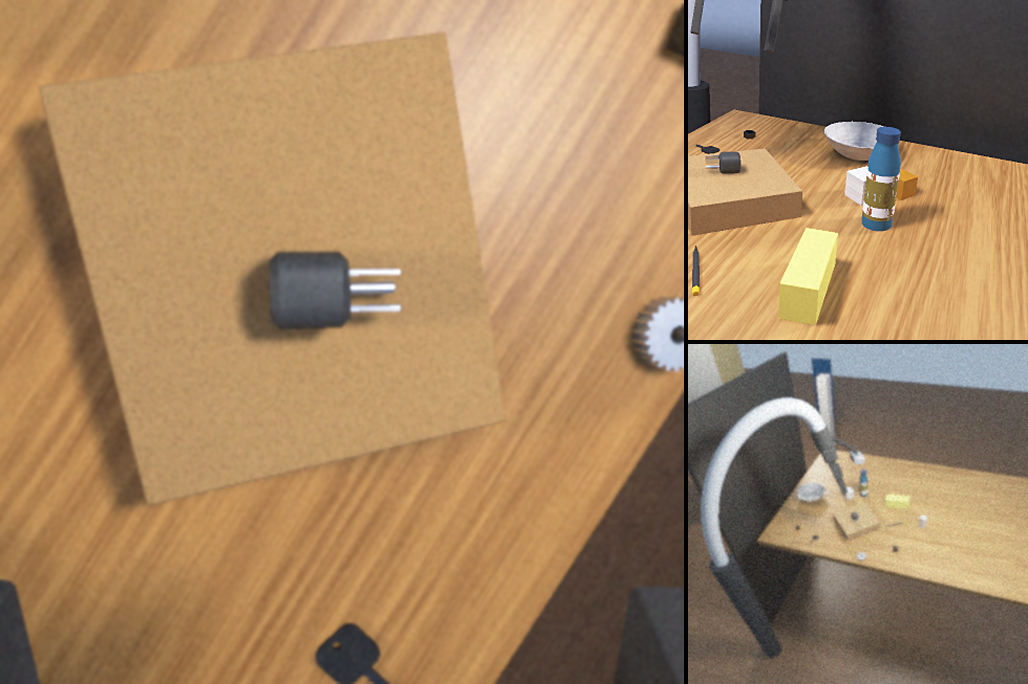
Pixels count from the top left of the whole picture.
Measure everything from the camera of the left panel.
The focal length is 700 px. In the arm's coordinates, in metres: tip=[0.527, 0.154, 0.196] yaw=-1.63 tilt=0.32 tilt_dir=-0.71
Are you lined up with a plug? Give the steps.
Plug: pixel (318, 290)
Going straight down, the gripper lands at: (286, 402)
Offset right in the picture ≈ 0.010 m
Offset up in the picture ≈ 0.044 m
Picture right, in the arm's axes = (cos(yaw), sin(yaw)) = (cos(-1.63), sin(-1.63)) = (-0.059, -0.998)
Picture up, in the arm's axes = (-sin(yaw), cos(yaw)) = (0.998, -0.059)
Move = offset right × picture right + offset up × picture up = 0.010 × (-0.059, -0.998) + 0.044 × (0.998, -0.059) = (0.043, -0.013) m
Goal = tip + move = (0.527, 0.154) + (0.043, -0.013) = (0.570, 0.141) m
Distance to move = √(0.043² + (-0.013)²) = 0.045 m
Lined up (within 0.02 m)? 0.045 ≥ 0.02, so no
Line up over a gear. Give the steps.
Gear: pixel (680, 340)
Going straight down, the gripper lands at: (286, 402)
Offset right in the picture ≈ 0.185 m
Offset up in the picture ≈ 0.017 m
Picture right, in the arm's axes = (cos(yaw), sin(yaw)) = (cos(-1.63), sin(-1.63)) = (-0.059, -0.998)
Picture up, in the arm's axes = (-sin(yaw), cos(yaw)) = (0.998, -0.059)
Move = offset right × picture right + offset up × picture up = 0.185 × (-0.059, -0.998) + 0.017 × (0.998, -0.059) = (0.006, -0.186) m
Goal = tip + move = (0.527, 0.154) + (0.006, -0.186) = (0.533, -0.032) m
Distance to move = √(0.006² + (-0.186)²) = 0.186 m
Lined up before moving (within 0.02 m)? 0.186 ≥ 0.02, so no
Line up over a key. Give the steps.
Key: pixel (351, 659)
Going straight down, the gripper lands at: (286, 402)
Offset right in the picture ≈ 0.030 m
Offset up in the picture ≈ -0.133 m
Picture right, in the arm's axes = (cos(yaw), sin(yaw)) = (cos(-1.63), sin(-1.63)) = (-0.059, -0.998)
Picture up, in the arm's axes = (-sin(yaw), cos(yaw)) = (0.998, -0.059)
Move = offset right × picture right + offset up × picture up = 0.030 × (-0.059, -0.998) + (-0.133) × (0.998, -0.059) = (-0.135, -0.022) m
Goal = tip + move = (0.527, 0.154) + (-0.135, -0.022) = (0.392, 0.132) m
Distance to move = √((-0.135)² + (-0.022)²) = 0.137 m
Lined up before moving (within 0.02 m)? 0.137 ≥ 0.02, so no
